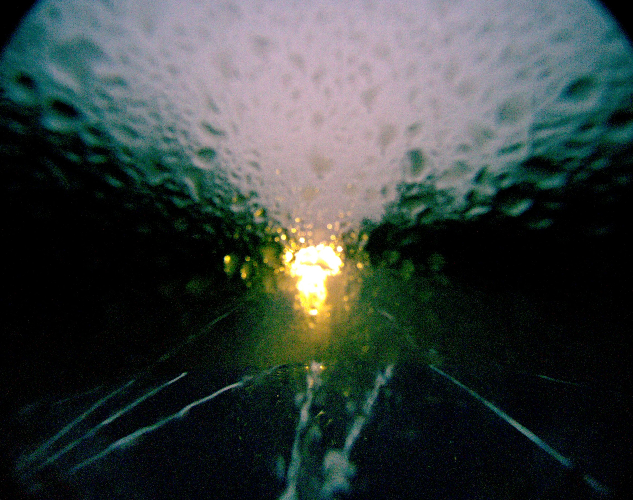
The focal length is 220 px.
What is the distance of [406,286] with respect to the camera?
9537 millimetres

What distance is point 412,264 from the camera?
19.8 meters

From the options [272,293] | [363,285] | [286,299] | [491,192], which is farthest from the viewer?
[491,192]

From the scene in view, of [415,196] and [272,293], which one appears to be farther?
[415,196]

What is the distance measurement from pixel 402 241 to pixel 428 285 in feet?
66.9

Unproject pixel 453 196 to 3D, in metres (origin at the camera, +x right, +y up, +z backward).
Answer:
(19.18, 7.91, -31.45)

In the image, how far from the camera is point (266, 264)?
112ft

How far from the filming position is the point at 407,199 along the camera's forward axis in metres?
31.5

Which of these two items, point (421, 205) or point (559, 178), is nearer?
point (559, 178)

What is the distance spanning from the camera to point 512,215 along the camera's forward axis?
12.4 m

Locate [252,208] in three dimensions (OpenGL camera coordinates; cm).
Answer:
(-1830, 1238, -6230)

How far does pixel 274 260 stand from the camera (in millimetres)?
38597

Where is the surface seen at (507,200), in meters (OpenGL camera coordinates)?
(10.68, 2.90, -12.50)

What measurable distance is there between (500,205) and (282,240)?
4226 centimetres

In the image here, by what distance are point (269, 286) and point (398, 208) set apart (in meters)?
27.5

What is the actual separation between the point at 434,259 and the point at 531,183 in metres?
7.56

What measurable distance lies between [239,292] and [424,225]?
23.7 metres

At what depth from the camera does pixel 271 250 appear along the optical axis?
42.9 metres

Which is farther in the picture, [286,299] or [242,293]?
[242,293]

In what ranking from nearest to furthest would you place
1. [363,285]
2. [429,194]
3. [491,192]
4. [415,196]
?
[363,285]
[491,192]
[429,194]
[415,196]

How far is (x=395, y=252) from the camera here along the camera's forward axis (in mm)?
27808

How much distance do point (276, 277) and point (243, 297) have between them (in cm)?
618

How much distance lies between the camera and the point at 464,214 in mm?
17140
